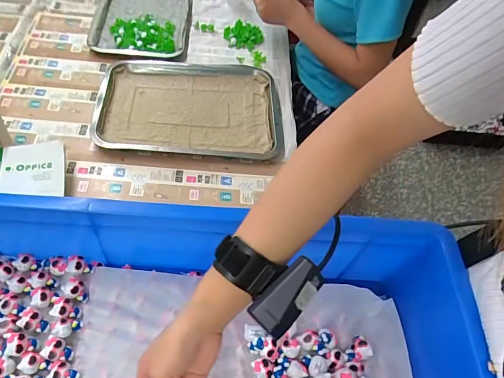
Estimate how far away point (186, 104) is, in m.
0.721
